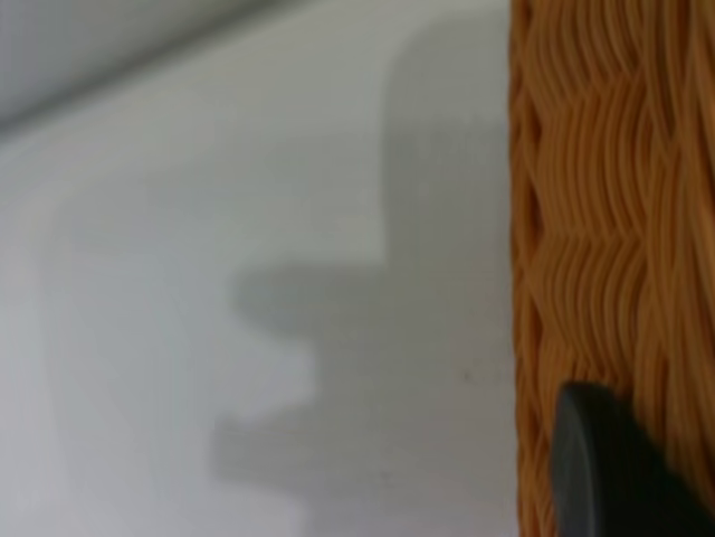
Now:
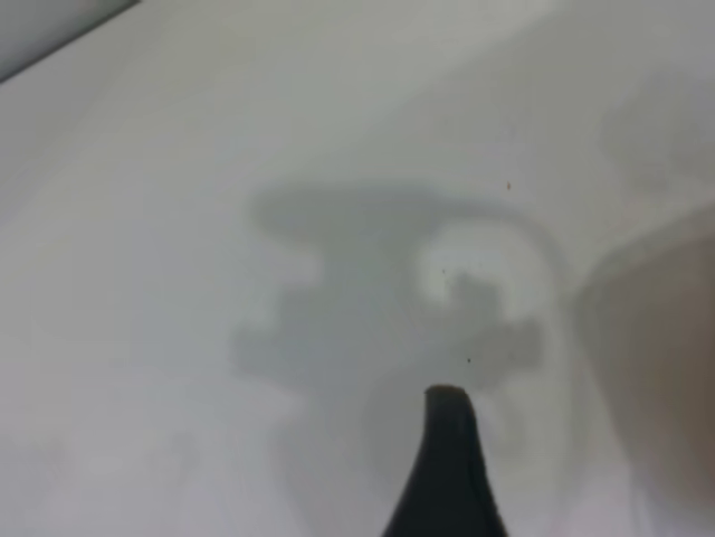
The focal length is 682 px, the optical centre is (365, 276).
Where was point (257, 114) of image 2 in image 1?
[168, 254]
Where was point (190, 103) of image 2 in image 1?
[90, 234]
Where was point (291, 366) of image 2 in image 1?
out of view
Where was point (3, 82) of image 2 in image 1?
out of view
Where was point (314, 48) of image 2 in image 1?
[243, 185]
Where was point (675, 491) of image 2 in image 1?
out of view
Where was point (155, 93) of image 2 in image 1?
[50, 219]
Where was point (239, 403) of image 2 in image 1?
out of view
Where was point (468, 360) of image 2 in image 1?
out of view
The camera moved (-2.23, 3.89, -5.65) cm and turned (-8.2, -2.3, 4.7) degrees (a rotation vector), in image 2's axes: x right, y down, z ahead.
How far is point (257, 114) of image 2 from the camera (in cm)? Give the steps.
Match in image 1: (168, 254)
Lens distortion: small
Without the rotation = (168, 254) rotated by (8.2, 2.3, -4.7) degrees = (190, 171)
Shift in x = 190 - 257 = -67 px
Pixels from centre = 190 - 365 = -175 px
Depth = (focal length * move right - pixels from centre * move ahead) / shift = (682 * (-2.23) - (-175) * (-5.65)) / (-67) = (-1520.86 - 988.75) / (-67) = -2509.61 / (-67) = 37.5 cm
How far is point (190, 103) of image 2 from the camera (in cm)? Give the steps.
Match in image 1: (90, 234)
Lens distortion: small
Without the rotation = (90, 234) rotated by (8.2, 2.3, -4.7) degrees = (111, 158)
Shift in x = 111 - 190 = -79 px
Pixels from centre = 111 - 365 = -254 px
Depth = (focal length * move right - pixels from centre * move ahead) / shift = (682 * (-2.23) - (-254) * (-5.65)) / (-79) = (-1520.86 - 1435.1) / (-79) = -2955.96 / (-79) = 37.4 cm
